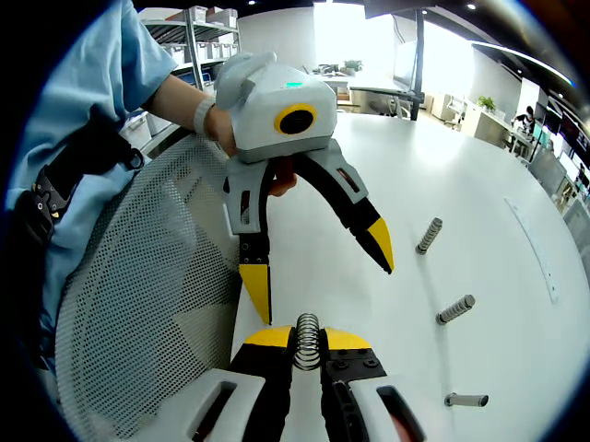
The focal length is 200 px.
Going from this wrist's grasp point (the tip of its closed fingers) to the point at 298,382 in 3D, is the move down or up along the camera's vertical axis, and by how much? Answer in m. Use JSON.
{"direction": "down", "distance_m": 0.079}

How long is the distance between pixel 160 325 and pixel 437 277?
32.9cm

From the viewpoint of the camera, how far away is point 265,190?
155 millimetres

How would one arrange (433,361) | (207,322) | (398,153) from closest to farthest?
1. (433,361)
2. (207,322)
3. (398,153)

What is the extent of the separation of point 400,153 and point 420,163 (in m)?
0.056

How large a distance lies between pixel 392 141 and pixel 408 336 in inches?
18.16

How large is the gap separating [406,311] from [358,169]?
26.7 centimetres

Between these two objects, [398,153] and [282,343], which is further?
[398,153]

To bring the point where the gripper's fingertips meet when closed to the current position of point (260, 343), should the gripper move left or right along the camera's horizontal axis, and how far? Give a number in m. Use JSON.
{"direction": "left", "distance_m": 0.025}

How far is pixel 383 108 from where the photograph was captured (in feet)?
7.205

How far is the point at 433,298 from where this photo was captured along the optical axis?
18.5 cm

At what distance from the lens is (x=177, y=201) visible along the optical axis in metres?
0.210

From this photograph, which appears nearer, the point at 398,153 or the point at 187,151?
the point at 187,151

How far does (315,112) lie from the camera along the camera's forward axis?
10.4 centimetres

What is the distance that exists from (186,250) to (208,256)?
0.109ft

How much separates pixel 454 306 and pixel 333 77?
2.885 metres

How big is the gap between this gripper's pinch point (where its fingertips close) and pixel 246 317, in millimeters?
98

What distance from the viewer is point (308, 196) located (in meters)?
0.306

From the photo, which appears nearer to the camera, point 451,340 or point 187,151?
point 451,340

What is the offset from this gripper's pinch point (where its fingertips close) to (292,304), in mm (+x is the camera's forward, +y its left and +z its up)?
(75, 15, -13)

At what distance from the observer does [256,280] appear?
0.457 ft

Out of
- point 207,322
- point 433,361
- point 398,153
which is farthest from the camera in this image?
point 398,153

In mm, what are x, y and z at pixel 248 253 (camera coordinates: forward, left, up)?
(140, 40, -14)

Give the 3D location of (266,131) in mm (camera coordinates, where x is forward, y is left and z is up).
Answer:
(110, 23, 65)

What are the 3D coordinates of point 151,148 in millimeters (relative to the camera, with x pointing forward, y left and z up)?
(1015, 1113, 634)

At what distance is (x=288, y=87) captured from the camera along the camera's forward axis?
87 mm

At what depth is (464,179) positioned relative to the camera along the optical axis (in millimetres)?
331
